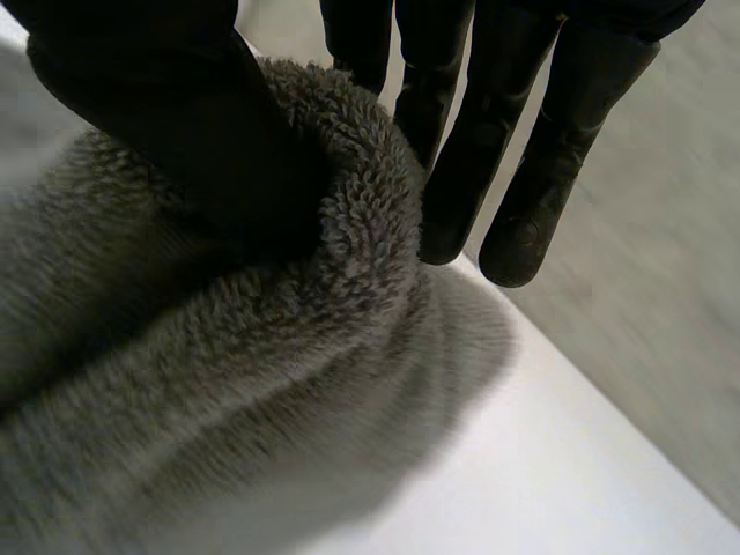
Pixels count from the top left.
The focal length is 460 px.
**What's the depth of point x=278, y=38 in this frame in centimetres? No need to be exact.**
82 cm

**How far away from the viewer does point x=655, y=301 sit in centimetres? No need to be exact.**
55 cm

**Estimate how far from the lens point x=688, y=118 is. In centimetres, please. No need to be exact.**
52 cm

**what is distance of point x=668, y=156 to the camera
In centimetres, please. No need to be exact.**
53 cm

